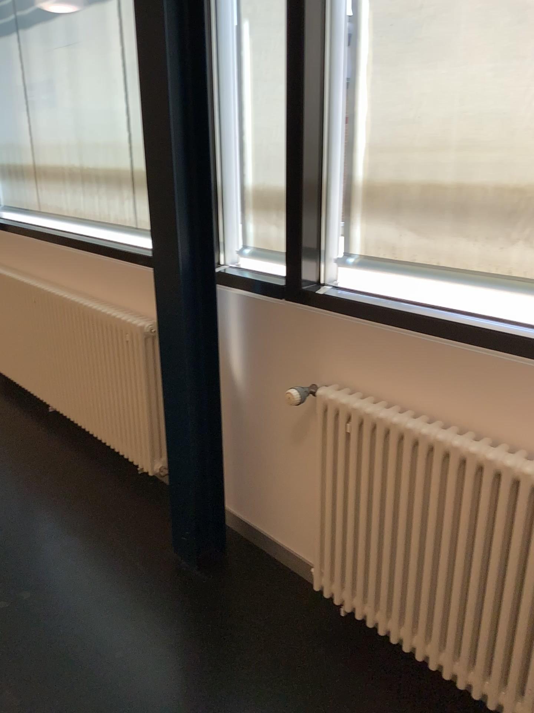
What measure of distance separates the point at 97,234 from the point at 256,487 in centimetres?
163

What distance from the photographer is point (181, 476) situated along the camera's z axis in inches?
95.5

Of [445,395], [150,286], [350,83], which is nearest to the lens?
[445,395]

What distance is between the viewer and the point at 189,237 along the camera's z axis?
2004 millimetres

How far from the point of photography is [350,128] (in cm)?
184

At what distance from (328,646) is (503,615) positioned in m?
0.66

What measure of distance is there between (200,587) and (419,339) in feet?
4.17

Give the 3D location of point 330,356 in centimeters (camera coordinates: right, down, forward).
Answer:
(22, 3, 197)

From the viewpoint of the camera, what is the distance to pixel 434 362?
166 cm

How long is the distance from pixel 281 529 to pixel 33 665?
39.0 inches

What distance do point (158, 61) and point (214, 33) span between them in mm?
190

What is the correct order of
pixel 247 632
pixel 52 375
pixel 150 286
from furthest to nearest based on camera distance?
pixel 52 375 > pixel 150 286 > pixel 247 632

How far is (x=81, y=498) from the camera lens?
2.80m

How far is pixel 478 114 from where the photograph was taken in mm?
1630

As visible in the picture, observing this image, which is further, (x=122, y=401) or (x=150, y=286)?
(x=122, y=401)

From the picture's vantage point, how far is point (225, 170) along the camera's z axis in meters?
1.95

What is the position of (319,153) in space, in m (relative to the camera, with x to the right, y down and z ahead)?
(0.17, -0.61, 1.86)

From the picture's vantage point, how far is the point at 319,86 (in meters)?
1.81

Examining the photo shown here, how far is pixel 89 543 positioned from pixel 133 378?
767 millimetres

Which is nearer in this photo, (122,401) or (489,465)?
(489,465)

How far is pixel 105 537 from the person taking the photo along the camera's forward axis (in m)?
2.52

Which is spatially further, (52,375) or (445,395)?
(52,375)

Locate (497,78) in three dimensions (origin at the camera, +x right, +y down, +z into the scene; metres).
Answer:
(0.61, -0.72, 1.57)
